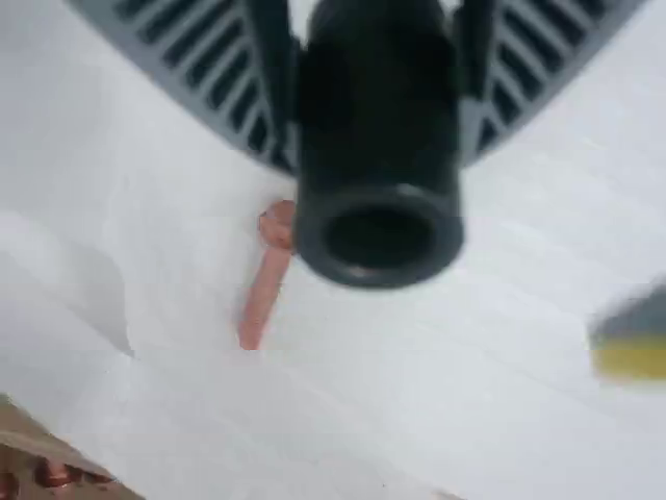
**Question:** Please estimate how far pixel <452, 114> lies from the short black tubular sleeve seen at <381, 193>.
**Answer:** Just about 21 mm.

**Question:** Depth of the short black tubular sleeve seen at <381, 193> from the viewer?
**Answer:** The short black tubular sleeve seen at <381, 193> sits about 68 mm away.

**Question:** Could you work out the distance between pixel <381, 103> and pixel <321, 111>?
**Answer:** Estimated: 11 mm.

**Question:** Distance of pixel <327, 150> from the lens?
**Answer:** Depth: 73 mm.

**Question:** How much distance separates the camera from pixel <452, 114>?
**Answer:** Roughly 77 mm from the viewpoint.

